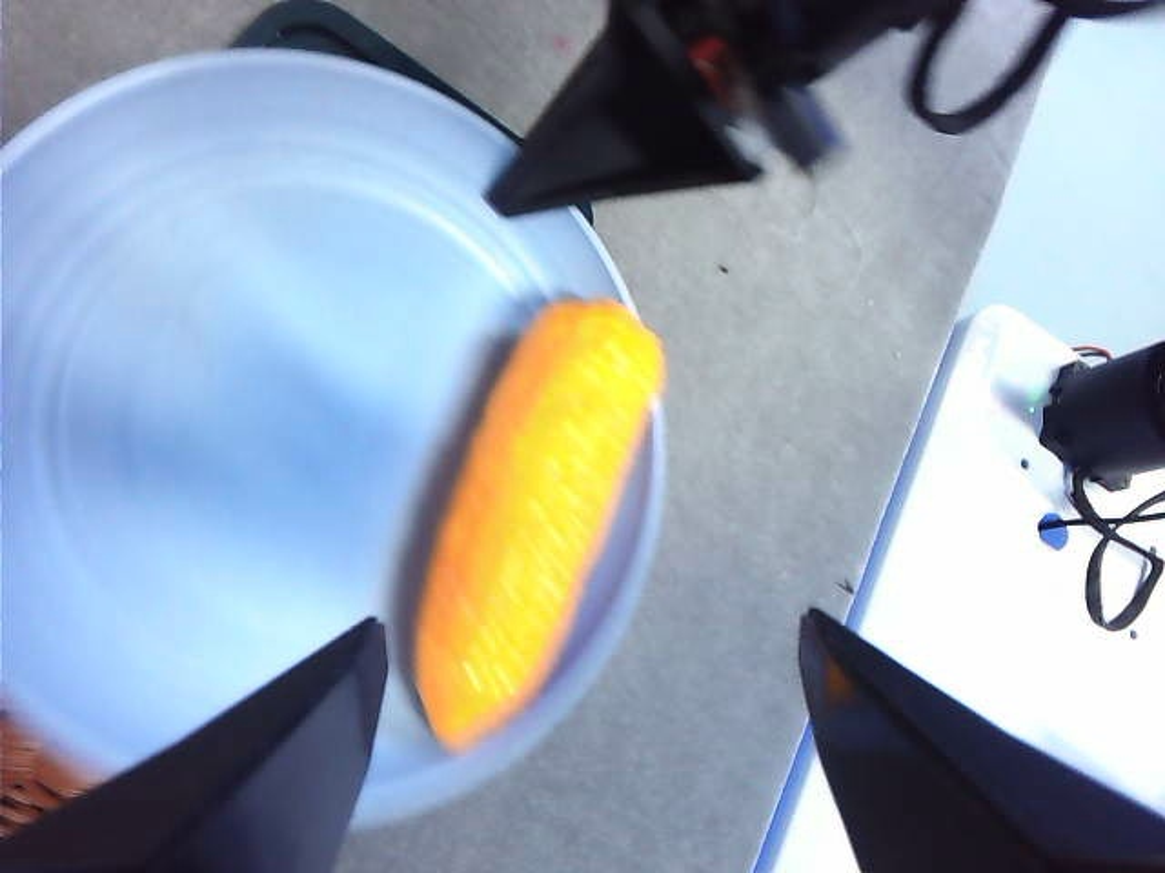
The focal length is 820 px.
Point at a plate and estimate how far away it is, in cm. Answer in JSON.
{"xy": [221, 419], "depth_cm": 23.2}
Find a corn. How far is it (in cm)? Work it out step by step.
Position in the image: (537, 511)
Edges: (451, 494), (600, 551)
Span in the image = √((600 − 451)² + (551 − 494)²) = 160 px
Actual span ≈ 5.3 cm
Distance = focal length × actual span / span in the image = 820 × 5.3 / 160 = 27.2 cm
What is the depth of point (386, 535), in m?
0.263
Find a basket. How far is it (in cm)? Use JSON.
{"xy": [22, 788], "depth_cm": 22.4}
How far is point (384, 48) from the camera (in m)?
0.361
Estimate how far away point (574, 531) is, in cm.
26.0
